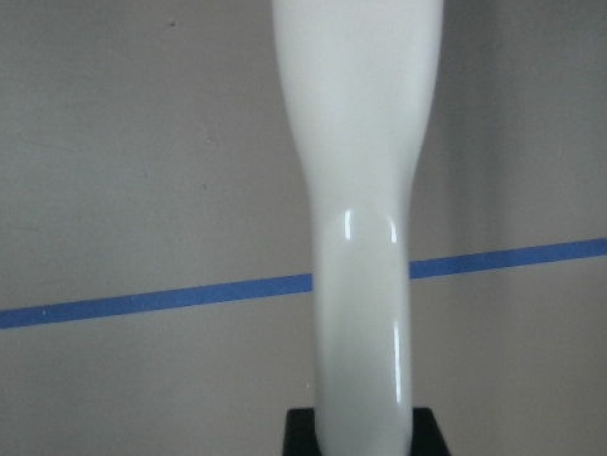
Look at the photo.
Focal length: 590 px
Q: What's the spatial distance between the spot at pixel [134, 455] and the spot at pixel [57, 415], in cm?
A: around 4.7 centimeters
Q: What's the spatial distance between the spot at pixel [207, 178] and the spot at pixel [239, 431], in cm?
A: around 14.4 centimeters
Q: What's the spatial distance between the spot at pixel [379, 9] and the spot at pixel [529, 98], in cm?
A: around 18.0 centimeters
